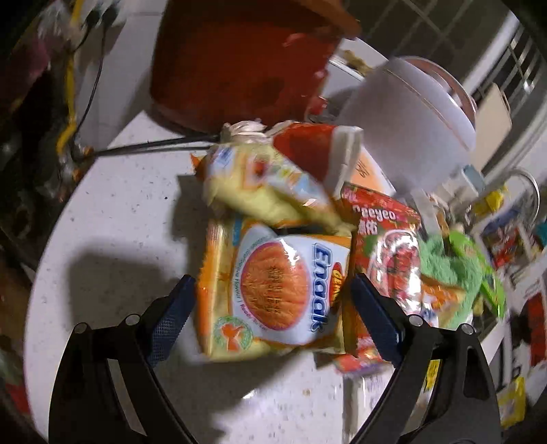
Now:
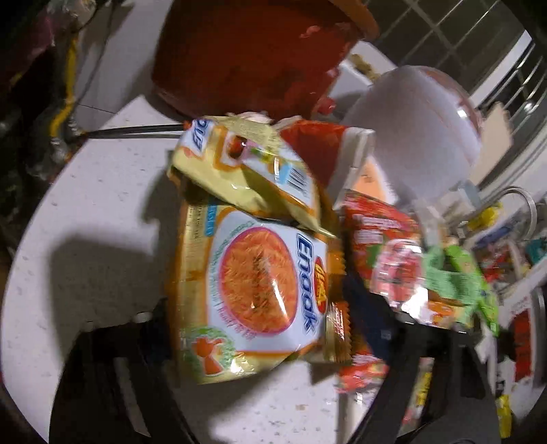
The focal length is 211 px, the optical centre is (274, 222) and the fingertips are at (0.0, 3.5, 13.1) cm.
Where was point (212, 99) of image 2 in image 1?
[208, 112]
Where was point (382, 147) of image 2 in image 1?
[376, 141]
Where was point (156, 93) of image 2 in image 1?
[156, 108]
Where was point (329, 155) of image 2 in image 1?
[321, 155]
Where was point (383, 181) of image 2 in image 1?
[379, 173]
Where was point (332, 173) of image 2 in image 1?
[326, 172]
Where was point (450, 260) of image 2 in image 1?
[452, 246]
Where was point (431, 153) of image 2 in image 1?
[426, 143]
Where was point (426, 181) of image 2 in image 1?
[423, 170]
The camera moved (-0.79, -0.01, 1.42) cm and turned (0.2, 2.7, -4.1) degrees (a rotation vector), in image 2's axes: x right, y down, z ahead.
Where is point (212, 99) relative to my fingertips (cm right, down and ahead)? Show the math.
In image 1: (208, 112)
Lens distortion: too large to triangulate
Depth by eye ~ 16.9 cm
Right of the camera ~ -5.9 cm
Down from the camera ~ -11.6 cm
From the fingertips = (right, down, depth) - fingertips = (-5.9, -11.6, 16.9) - (0.0, 3.5, 13.1) = (-5.9, -15.1, 3.8) cm
Would the fingertips close on that exact spot? no
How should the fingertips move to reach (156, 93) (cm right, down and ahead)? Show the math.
In image 1: (156, 108)
Lens distortion: too large to triangulate
Depth by eye ~ 18.3 cm
Right of the camera ~ -13.8 cm
Down from the camera ~ -15.1 cm
From the fingertips = (right, down, depth) - fingertips = (-13.8, -15.1, 18.3) - (0.0, 3.5, 13.1) = (-13.8, -18.6, 5.2) cm
Would the fingertips close on that exact spot? no
